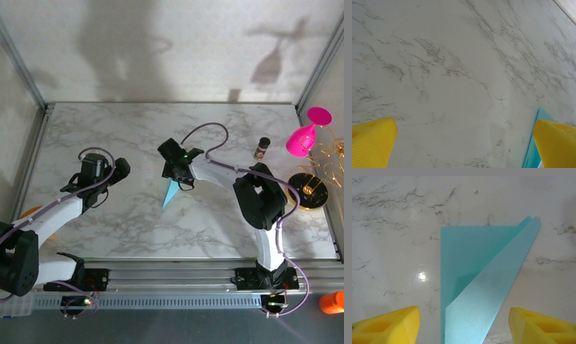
left/right shift for the slim teal-blue folded paper plane at pixel (x=471, y=281) (inches; use signs: + is right): 0.2
the slim teal-blue folded paper plane at pixel (x=471, y=281) approach-axis distance ahead of gripper (inches): 1.5
